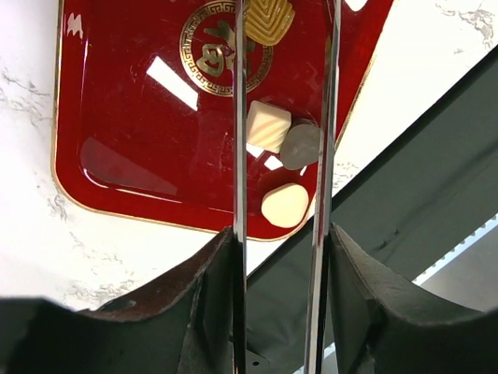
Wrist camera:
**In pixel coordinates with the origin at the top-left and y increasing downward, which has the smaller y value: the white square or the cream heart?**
the white square

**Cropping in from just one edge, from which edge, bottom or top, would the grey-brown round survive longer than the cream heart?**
bottom

